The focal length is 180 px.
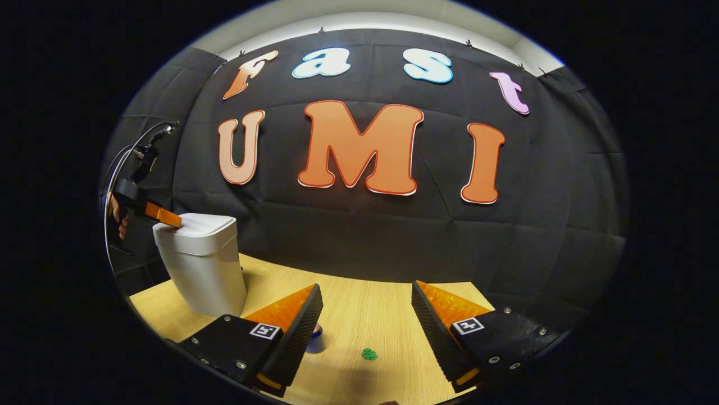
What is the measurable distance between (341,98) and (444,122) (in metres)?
0.34

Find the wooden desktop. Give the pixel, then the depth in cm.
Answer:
(365, 315), 45.7 cm

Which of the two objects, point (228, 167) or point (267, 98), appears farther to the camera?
point (228, 167)

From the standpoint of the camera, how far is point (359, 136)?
50.5 centimetres

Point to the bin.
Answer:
(205, 270)

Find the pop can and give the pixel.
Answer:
(315, 340)

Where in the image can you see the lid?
(199,224)

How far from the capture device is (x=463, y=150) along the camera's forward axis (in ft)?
1.61

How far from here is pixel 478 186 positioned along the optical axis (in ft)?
1.69

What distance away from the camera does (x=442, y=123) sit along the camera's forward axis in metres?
0.48

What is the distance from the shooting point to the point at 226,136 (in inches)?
20.98

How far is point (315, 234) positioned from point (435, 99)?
0.68m

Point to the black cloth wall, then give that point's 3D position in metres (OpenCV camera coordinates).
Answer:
[365,242], at (0.015, 0.136, 0.601)

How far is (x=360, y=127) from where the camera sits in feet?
1.64

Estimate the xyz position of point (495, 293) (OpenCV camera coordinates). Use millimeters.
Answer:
(712, 516, 632)

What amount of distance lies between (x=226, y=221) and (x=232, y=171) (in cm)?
32.6

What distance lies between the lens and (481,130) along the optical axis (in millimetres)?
463

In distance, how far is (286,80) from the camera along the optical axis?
0.47 meters

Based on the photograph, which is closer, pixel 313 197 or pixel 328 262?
pixel 313 197

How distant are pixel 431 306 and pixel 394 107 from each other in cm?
57.9

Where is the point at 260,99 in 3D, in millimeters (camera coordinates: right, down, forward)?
(-393, -476, 490)

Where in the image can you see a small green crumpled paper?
(368, 354)
